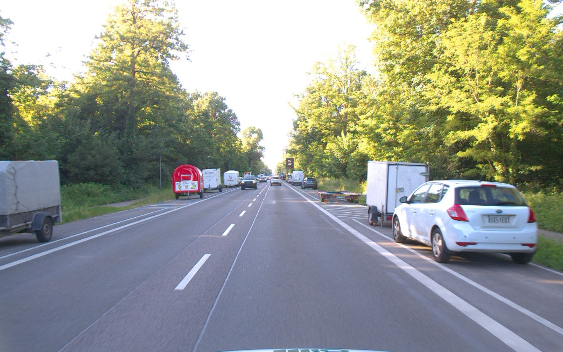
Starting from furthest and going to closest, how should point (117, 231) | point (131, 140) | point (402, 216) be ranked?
point (131, 140) → point (117, 231) → point (402, 216)

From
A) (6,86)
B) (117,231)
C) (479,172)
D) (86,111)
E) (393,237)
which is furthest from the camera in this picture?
(86,111)

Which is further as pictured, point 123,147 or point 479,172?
point 123,147

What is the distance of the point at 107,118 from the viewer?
45.1 meters

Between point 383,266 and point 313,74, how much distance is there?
63.2 meters

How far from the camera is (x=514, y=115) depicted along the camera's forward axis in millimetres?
24183

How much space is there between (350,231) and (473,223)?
18.4 ft

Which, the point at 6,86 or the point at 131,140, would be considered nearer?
the point at 6,86

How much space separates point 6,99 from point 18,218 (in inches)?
677

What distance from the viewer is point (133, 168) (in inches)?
1679

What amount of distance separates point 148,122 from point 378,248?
46.6 meters

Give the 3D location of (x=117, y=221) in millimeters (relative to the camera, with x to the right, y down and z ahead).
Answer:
(-6406, 1738, 17979)

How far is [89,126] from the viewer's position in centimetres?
4085

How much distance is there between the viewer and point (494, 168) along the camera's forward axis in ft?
87.1

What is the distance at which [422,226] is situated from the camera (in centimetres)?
987

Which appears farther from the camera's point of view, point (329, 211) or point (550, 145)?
point (550, 145)

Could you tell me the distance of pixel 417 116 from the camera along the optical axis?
30.9m

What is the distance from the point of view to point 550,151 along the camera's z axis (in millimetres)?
30146

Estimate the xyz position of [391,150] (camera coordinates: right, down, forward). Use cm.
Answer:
(901, -184, 4071)

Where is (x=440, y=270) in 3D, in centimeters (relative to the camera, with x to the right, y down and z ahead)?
(261, 157, 801)

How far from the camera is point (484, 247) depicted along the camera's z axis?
8268mm

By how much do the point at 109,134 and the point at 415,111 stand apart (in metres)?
26.4

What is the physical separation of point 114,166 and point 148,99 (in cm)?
1296
